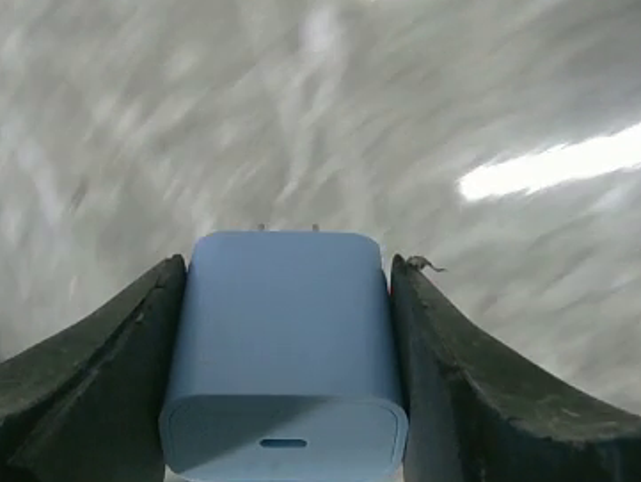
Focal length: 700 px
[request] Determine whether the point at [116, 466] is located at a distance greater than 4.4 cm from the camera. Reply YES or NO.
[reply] YES.
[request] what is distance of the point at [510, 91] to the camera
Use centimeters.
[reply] Approx. 19.6 cm.
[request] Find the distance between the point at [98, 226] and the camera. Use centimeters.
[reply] Approx. 41.4 cm.
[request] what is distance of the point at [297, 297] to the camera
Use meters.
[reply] Approx. 0.128 m.
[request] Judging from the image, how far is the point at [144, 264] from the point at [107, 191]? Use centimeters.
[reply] Approx. 4.8 cm.
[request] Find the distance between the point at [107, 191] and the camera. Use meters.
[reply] Approx. 0.383 m.
